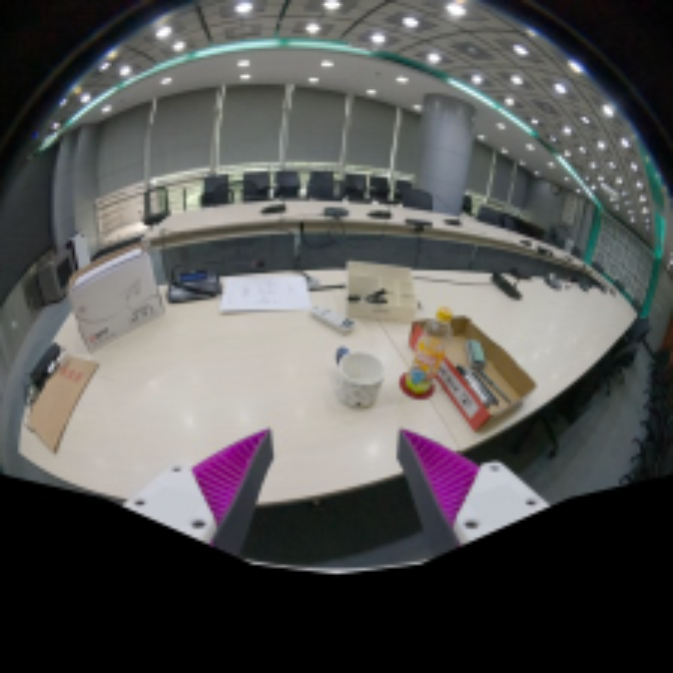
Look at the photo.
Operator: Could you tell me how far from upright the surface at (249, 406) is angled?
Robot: Approximately 90 deg.
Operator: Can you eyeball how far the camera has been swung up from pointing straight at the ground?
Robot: Approximately 52 deg.
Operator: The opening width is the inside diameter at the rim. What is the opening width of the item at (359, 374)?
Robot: Approximately 3.3 in.
